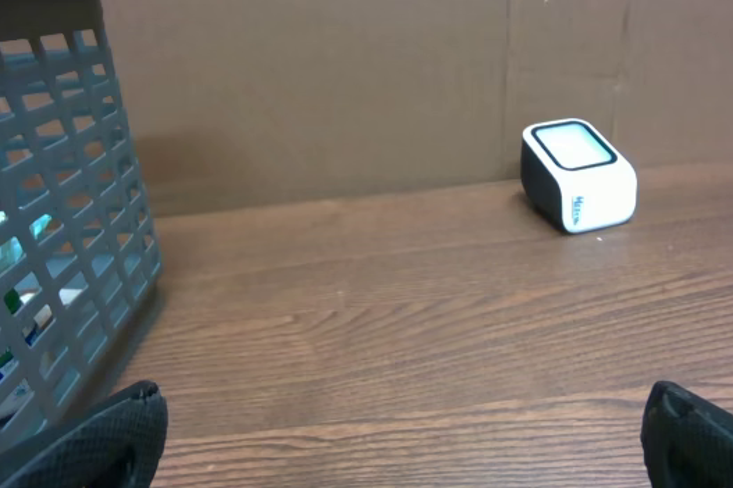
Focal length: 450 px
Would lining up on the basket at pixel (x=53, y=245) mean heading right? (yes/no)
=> No.
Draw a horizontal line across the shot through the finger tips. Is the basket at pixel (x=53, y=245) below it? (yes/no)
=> No.
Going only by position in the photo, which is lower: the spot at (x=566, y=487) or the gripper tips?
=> The spot at (x=566, y=487).
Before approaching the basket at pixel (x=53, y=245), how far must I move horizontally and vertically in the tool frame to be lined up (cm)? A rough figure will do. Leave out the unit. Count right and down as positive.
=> -21, 5
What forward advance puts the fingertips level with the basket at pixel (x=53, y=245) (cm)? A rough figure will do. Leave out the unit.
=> 17
